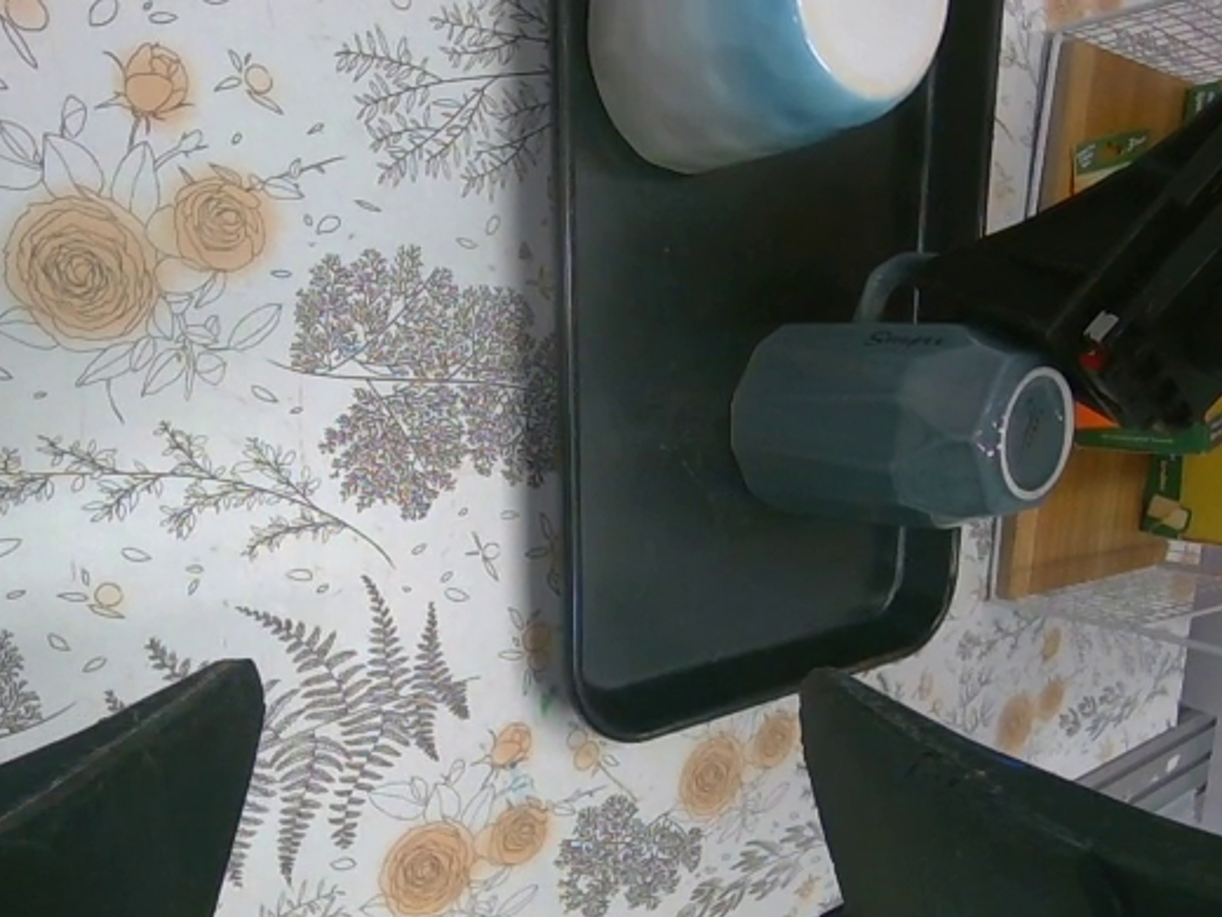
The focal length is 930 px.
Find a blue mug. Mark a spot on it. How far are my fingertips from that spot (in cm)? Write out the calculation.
Where the fingertips would meet: pixel (527, 684), depth ≈ 14.9 cm
Blue mug: pixel (708, 83), depth ≈ 29.6 cm
Ahead = object depth − fingertip depth = 29.6 − 14.9 = 14.7 cm
Right of the fingertips ≈ 5.7 cm
Down from the fingertips ≈ -17.6 cm
Total distance = √(ahead² + right² + down²) = √(14.7² + 5.7² + (-17.6)²) = 23.6 cm
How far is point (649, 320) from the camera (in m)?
0.36
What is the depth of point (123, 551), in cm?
27.4
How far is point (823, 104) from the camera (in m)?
0.29
